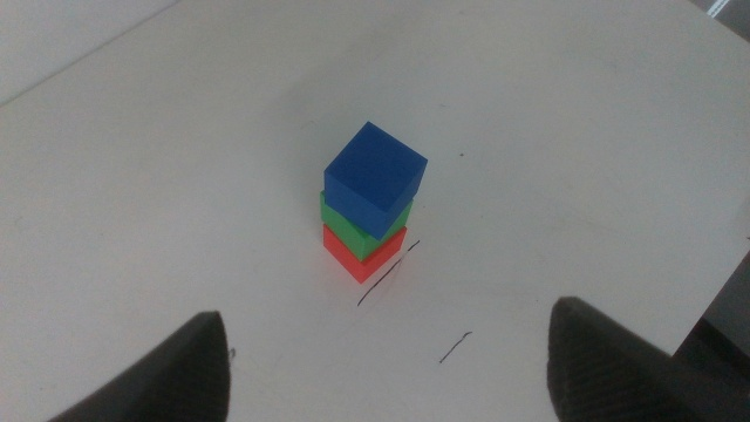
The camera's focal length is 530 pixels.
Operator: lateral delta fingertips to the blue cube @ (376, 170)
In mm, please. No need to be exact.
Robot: left 2
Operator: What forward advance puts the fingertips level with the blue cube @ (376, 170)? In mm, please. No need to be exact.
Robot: 235
